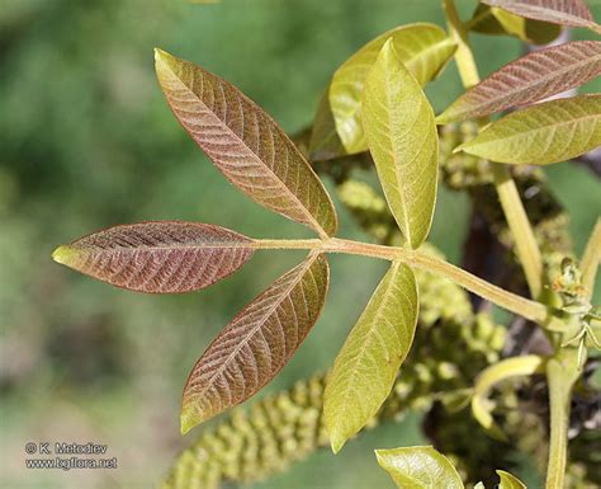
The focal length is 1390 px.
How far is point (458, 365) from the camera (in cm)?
41.5
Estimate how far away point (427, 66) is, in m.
0.363
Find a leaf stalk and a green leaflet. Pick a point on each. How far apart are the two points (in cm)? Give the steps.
Leaf stalk: at (426, 266), depth ≈ 30.7 cm
Green leaflet: at (401, 144), depth ≈ 29.8 cm
Difference in the image plane ≈ 2.7 cm
Depth difference = 30.7 - 29.8 = 0.9 cm
Total distance = sqrt(difference in the image plane^2 + depth difference^2) = sqrt(2.7^2 + 0.9^2) = 2.8 cm
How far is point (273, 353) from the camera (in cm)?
29.7
